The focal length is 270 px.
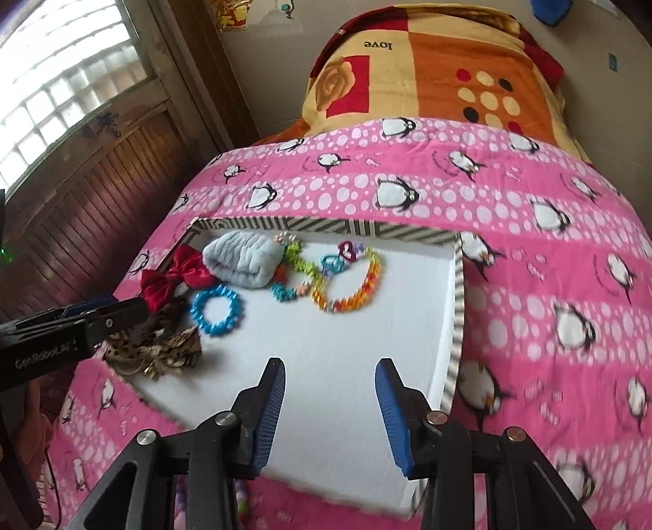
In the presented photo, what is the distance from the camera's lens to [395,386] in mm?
91

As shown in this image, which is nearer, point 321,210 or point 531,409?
point 531,409

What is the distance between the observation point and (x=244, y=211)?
38.5 centimetres

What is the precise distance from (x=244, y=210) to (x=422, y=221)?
251mm

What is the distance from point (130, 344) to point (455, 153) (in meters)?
0.459

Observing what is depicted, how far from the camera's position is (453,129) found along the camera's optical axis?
0.334 meters

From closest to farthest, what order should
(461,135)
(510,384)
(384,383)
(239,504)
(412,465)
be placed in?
(412,465), (384,383), (239,504), (510,384), (461,135)

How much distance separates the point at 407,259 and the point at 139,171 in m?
0.597

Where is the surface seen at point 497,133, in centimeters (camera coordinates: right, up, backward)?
(24.9, 20.3, -31.1)

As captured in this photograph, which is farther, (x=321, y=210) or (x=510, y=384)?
(x=321, y=210)

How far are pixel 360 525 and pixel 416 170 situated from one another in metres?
0.372

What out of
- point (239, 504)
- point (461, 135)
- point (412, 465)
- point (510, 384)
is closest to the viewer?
point (412, 465)

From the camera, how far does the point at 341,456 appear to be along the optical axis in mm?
157

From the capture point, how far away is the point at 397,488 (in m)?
0.132

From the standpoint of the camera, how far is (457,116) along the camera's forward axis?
13.91 inches

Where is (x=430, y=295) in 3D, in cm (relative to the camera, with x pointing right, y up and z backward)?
(9.3, -2.6, -22.9)

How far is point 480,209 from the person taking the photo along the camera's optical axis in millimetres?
271

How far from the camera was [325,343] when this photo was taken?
0.724 ft

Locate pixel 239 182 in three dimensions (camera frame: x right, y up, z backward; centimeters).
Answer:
(-14.4, 14.1, -43.0)

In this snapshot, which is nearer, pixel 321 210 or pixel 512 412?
pixel 512 412

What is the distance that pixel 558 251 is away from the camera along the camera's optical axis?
214mm

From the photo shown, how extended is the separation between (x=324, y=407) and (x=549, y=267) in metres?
0.255

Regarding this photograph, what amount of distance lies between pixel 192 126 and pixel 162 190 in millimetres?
195
